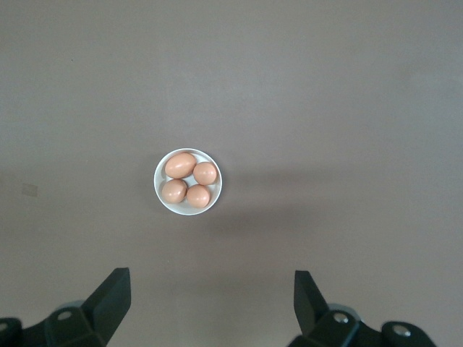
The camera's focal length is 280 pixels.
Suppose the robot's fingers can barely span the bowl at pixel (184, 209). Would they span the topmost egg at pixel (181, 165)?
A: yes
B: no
A: yes
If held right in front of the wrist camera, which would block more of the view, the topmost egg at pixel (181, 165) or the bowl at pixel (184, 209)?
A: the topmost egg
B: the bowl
B: the bowl
